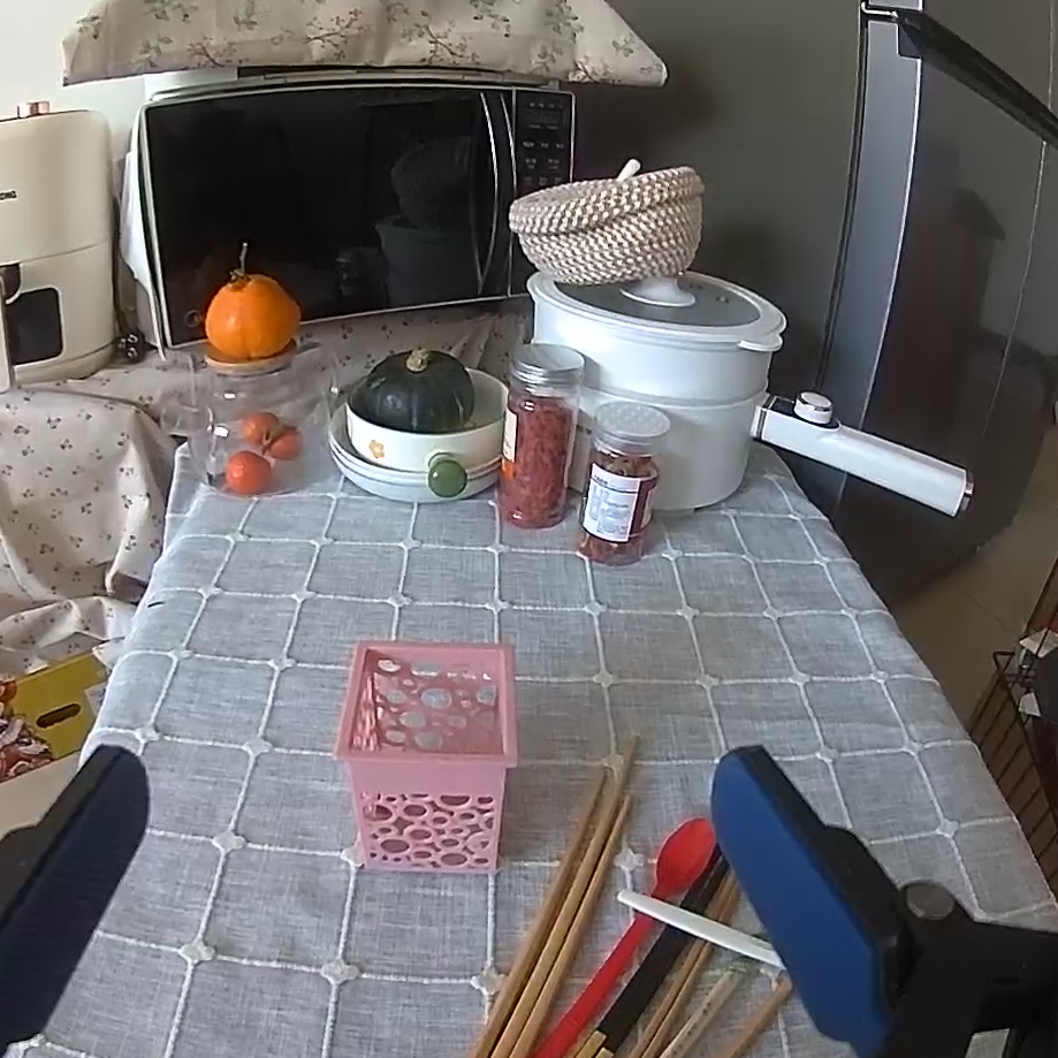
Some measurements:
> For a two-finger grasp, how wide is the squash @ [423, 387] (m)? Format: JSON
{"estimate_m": 0.104}
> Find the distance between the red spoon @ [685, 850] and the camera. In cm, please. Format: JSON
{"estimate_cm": 33.6}
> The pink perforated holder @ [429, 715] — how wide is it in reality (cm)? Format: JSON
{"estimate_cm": 7.4}
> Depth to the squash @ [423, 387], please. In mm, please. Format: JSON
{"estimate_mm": 593}
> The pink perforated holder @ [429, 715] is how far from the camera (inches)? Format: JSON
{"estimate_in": 14.3}
